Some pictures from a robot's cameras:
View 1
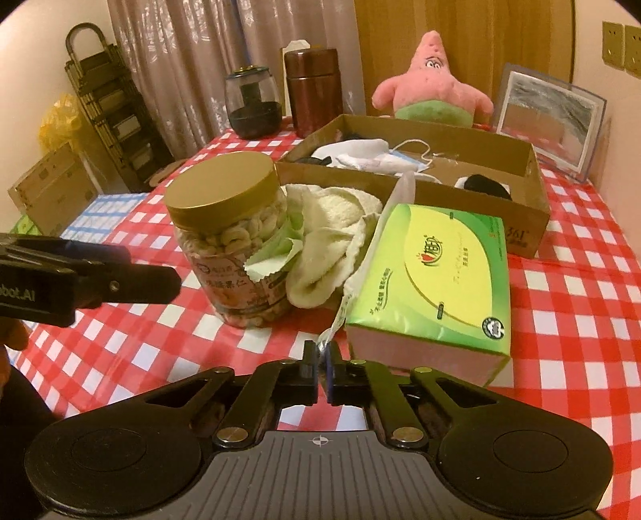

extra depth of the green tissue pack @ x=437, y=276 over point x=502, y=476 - 13.7 cm
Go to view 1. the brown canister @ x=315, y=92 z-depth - 50.9 cm
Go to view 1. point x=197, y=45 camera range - 128.2 cm
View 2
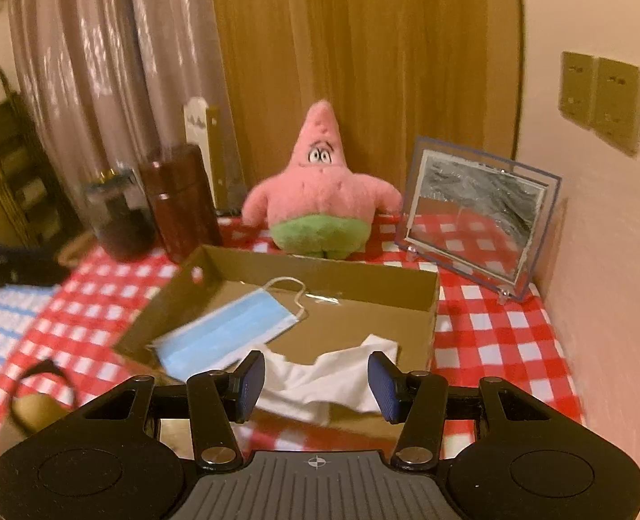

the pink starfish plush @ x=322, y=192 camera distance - 45.8 cm
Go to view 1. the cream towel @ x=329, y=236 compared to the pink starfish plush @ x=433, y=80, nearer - The cream towel
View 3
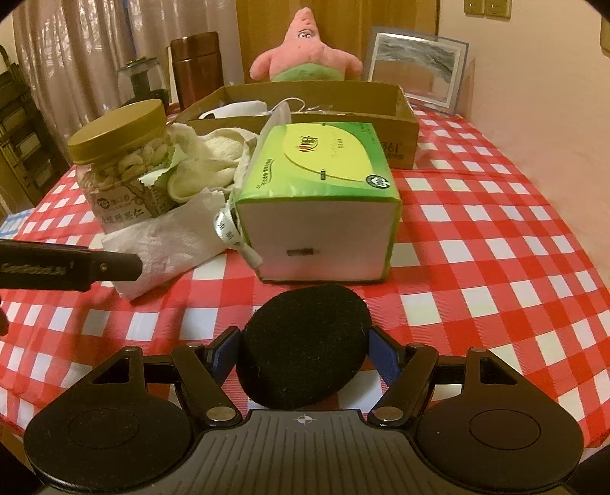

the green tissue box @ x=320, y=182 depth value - 16.2 cm
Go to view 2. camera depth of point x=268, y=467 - 5.2 cm
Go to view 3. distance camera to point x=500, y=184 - 31.1 cm
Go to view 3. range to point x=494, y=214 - 26.7 cm
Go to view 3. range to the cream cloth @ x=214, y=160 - 26.0 cm
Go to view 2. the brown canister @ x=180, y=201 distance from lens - 50.1 cm
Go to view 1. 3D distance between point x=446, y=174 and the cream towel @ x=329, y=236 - 26.3 cm
